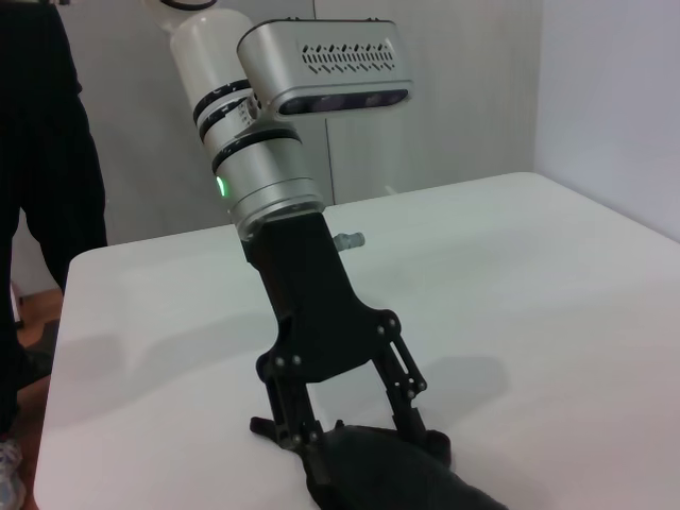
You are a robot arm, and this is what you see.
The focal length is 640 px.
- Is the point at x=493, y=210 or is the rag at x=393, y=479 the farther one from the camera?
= point at x=493, y=210
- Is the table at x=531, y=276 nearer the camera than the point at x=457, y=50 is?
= yes
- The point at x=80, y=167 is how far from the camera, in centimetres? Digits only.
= 136.8
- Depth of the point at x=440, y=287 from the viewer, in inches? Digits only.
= 23.6
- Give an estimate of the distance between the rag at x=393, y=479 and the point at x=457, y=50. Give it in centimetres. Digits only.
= 103.9
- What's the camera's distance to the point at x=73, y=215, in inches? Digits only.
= 55.3
